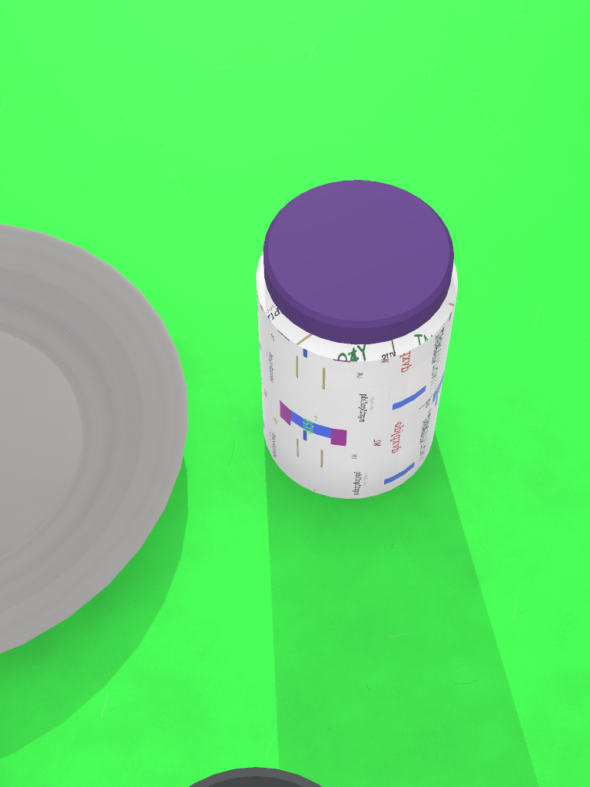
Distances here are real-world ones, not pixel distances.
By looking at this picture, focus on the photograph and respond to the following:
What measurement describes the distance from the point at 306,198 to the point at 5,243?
21.4 cm

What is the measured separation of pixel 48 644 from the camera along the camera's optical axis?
0.57 meters

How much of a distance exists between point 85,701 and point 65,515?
9.0 centimetres

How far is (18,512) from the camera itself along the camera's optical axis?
1.974 feet

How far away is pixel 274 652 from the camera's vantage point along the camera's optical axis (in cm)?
56.7

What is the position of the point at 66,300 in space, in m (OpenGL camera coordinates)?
(-0.119, 0.048, -0.658)

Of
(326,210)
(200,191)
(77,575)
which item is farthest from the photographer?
(200,191)

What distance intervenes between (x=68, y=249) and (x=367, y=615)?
249mm

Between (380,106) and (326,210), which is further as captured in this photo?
(380,106)

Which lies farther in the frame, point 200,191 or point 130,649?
point 200,191

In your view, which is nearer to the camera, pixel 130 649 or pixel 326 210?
pixel 326 210

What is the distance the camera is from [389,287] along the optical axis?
0.50m

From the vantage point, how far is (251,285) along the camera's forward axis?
681 mm

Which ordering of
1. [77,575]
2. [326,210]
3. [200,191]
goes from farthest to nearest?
[200,191]
[77,575]
[326,210]

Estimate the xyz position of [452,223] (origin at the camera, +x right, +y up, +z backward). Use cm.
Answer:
(8.7, 9.5, -70.4)

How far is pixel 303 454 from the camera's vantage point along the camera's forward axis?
58.1cm

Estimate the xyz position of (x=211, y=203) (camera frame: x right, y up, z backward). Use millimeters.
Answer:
(-47, 107, -713)

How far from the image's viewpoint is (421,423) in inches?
22.46

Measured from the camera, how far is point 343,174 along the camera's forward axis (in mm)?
724

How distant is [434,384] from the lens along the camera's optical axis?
0.55 m

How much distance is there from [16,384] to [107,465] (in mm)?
72

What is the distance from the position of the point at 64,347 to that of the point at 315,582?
0.18 metres

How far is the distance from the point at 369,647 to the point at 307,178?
0.931 feet
